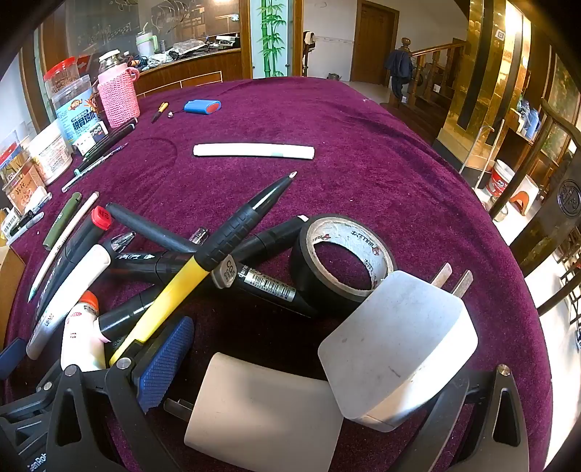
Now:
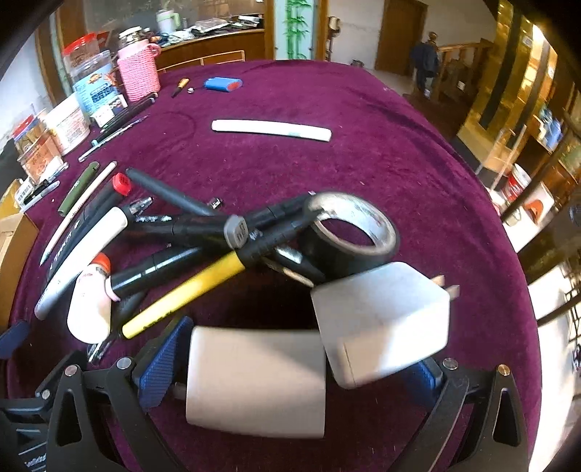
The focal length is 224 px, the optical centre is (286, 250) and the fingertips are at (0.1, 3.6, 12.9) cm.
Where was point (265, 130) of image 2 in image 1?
[248, 152]
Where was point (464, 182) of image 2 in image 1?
[452, 186]
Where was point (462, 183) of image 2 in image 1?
[450, 187]
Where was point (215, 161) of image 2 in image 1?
[198, 187]
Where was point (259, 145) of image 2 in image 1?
[242, 168]
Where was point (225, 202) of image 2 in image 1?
[211, 232]
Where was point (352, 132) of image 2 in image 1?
[335, 147]
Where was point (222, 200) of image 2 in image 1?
[207, 230]
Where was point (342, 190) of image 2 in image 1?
[330, 210]
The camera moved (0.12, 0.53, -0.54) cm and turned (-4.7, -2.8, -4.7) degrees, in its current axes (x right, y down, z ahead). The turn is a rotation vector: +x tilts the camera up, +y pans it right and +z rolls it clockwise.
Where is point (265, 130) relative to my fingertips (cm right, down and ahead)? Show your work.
Same point in image 1: (248, 152)
Lens distortion: too large to triangulate
Estimated depth ≈ 20.2 cm
Right of the camera ≈ -2.1 cm
Down from the camera ≈ -12.1 cm
Offset = (right, down, depth) − fingertips = (-2.1, -12.1, 20.2) − (0.1, 3.6, 12.9) = (-2.2, -15.7, 7.3) cm
If I closed now, would that point be between the fingertips? no
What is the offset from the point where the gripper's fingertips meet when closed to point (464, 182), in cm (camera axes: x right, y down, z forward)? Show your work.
Same point in image 1: (452, 186)
Lens distortion: too large to triangulate
Estimated depth ≈ 17.0 cm
Right of the camera ≈ 18.6 cm
Down from the camera ≈ -7.1 cm
Offset = (right, down, depth) − fingertips = (18.6, -7.1, 17.0) − (0.1, 3.6, 12.9) = (18.5, -10.7, 4.1) cm
If I closed now, would that point be between the fingertips? no
